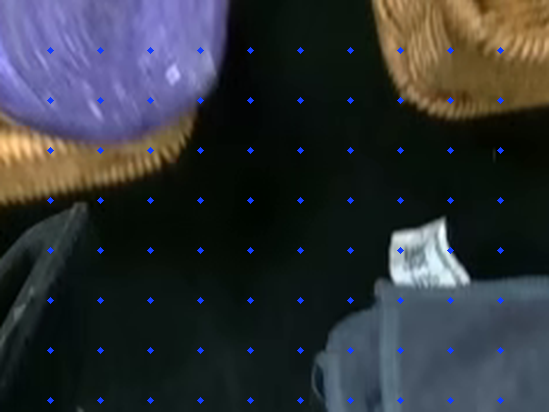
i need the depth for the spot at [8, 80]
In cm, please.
Somewhere near 15.7 cm.

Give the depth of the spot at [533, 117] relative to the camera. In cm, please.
The depth is 29.3 cm.

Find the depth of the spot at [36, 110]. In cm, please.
It's 16.3 cm away.

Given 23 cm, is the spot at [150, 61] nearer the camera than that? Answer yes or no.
Yes.

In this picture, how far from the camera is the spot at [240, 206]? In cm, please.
Close to 27.0 cm.

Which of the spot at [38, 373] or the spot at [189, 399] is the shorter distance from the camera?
That's the spot at [38, 373].

